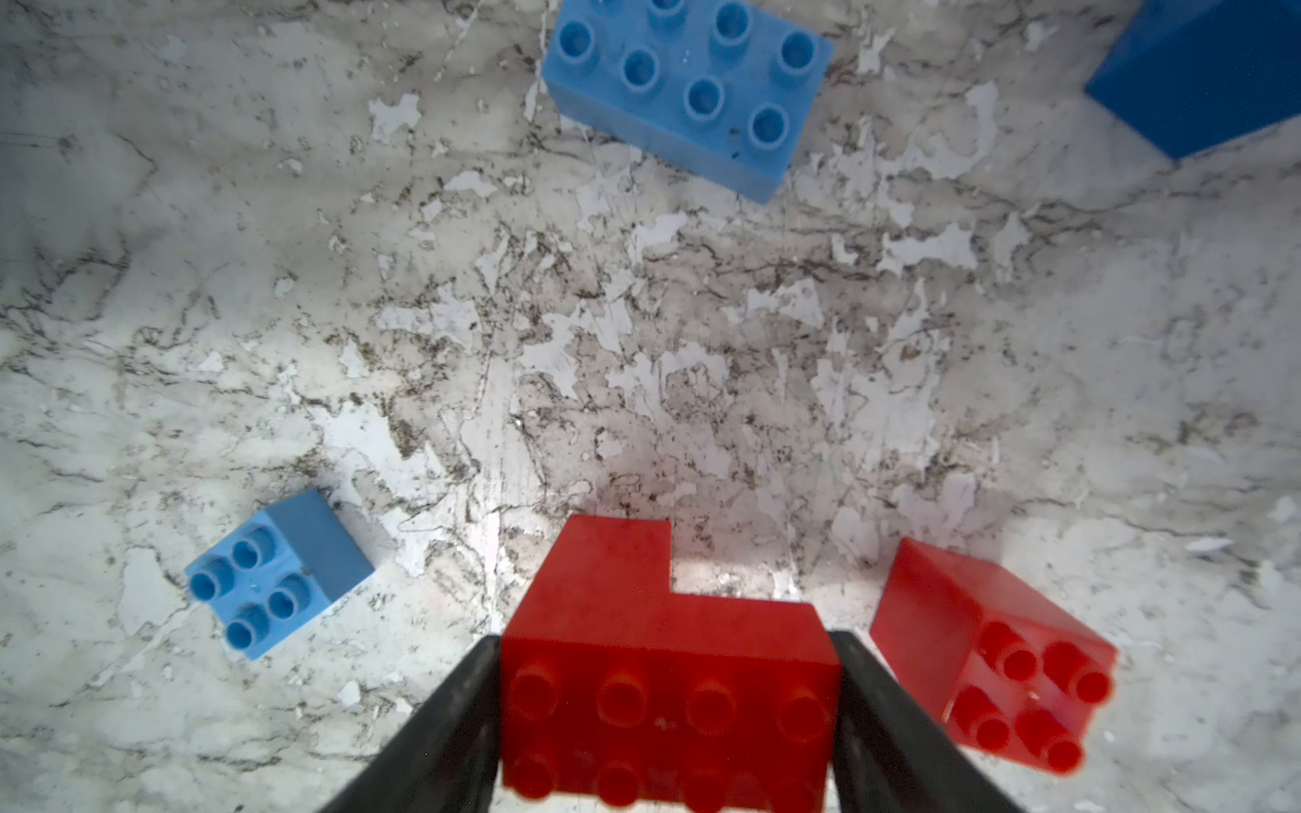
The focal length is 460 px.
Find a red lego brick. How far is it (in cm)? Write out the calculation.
Location: (671, 698)
Opposite edges: (502, 652), (839, 680)
Size in the image = √((839 - 502)² + (680 - 652)²) = 338 px
Actual size ≈ 5.9 cm
Distance from the camera = focal length · actual size / size in the image = 460 · 5.9 / 338 = 8.0 cm
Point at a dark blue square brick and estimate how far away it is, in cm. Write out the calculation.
Location: (286, 566)
Opposite edges: (242, 525), (311, 618)
Size in the image = √((311 - 242)² + (618 - 525)²) = 116 px
Actual size ≈ 3.1 cm
Distance from the camera = focal length · actual size / size in the image = 460 · 3.1 / 116 = 12.3 cm
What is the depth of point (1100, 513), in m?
0.135
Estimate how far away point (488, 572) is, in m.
0.146
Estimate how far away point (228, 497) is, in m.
0.147
